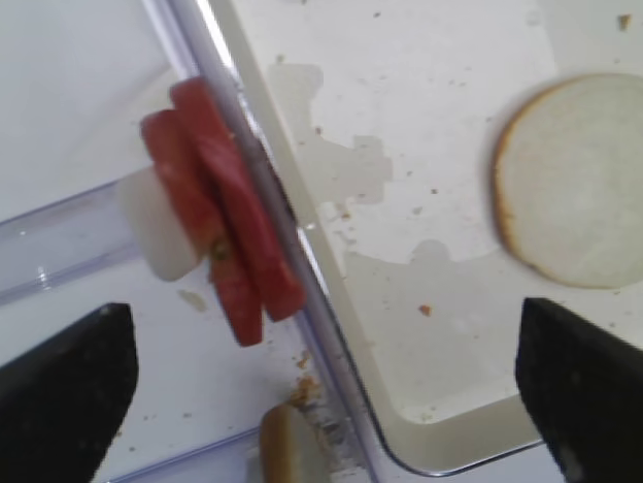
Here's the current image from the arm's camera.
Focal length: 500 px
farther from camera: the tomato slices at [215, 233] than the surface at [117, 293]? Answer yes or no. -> no
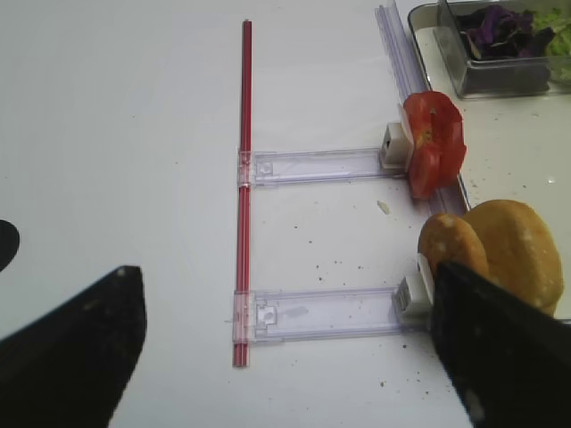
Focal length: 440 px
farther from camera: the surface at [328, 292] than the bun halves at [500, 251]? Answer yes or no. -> yes
